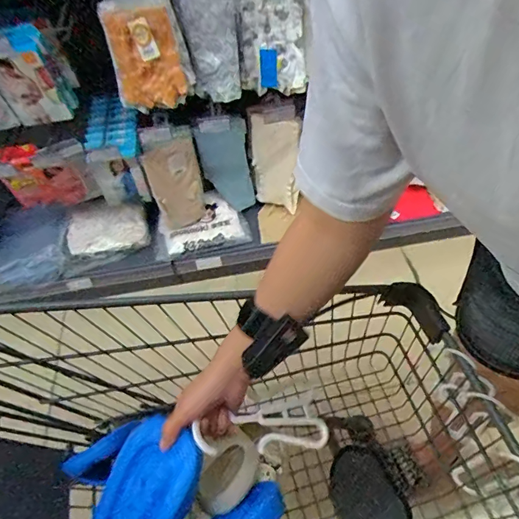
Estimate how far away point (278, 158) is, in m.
1.276
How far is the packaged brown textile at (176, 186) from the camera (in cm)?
124.1
